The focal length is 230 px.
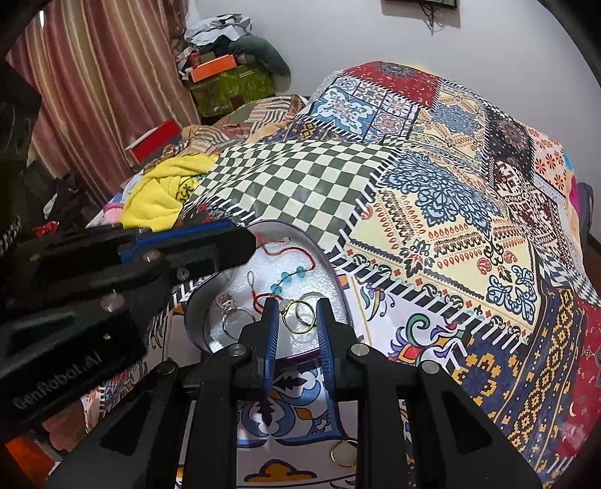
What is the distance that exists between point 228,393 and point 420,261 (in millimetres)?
142

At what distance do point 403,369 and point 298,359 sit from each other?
0.201 ft

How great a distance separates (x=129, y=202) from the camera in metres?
0.402

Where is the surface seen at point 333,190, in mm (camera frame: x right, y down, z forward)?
(36, -52, 200)

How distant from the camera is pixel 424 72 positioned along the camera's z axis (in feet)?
1.395

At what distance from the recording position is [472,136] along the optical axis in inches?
13.33

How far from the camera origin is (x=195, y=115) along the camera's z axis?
4.673 ft

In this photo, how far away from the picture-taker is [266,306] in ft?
0.355

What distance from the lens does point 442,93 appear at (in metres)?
0.400

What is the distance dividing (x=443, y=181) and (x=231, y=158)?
0.909 ft

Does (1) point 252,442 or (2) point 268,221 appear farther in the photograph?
(2) point 268,221

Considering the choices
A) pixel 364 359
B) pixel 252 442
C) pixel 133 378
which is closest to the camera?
pixel 364 359

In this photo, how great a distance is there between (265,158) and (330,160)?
0.102 m

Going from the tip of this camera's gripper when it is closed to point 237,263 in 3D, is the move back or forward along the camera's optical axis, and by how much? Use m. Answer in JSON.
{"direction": "back", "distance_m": 0.031}

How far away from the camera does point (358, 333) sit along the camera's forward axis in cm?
14.2

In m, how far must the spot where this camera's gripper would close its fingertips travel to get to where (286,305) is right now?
0.010

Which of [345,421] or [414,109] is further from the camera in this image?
[414,109]

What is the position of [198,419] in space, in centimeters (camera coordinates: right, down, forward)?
(-2.5, 4.5, 4.6)

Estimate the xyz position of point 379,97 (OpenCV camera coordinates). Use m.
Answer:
(0.197, -0.345, 0.420)

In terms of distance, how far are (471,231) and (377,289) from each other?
3.60 inches

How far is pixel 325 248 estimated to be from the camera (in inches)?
7.23

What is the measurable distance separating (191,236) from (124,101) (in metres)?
1.804

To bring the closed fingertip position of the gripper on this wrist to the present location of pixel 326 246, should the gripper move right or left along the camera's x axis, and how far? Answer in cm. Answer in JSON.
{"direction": "right", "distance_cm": 2.5}

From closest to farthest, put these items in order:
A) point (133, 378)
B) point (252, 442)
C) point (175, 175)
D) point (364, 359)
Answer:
1. point (364, 359)
2. point (252, 442)
3. point (133, 378)
4. point (175, 175)

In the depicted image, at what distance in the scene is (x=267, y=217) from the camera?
0.209m

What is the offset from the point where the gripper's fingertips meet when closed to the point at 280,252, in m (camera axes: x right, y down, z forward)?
(-0.010, -0.034, 0.031)

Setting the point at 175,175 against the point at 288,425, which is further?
the point at 175,175
